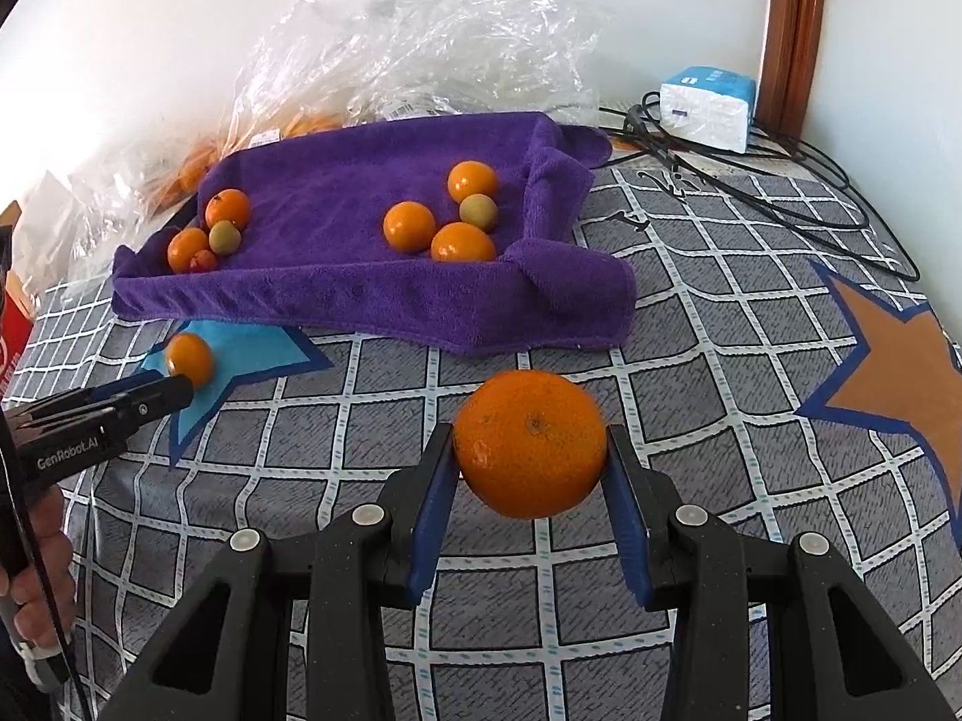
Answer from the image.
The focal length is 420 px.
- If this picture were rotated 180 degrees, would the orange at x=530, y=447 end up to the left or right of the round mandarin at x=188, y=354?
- Left.
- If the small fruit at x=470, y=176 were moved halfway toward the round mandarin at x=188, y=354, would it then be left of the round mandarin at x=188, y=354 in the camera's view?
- No.
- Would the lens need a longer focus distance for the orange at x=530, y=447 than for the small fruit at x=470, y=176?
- No.
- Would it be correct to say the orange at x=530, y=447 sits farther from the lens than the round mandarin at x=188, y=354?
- No.
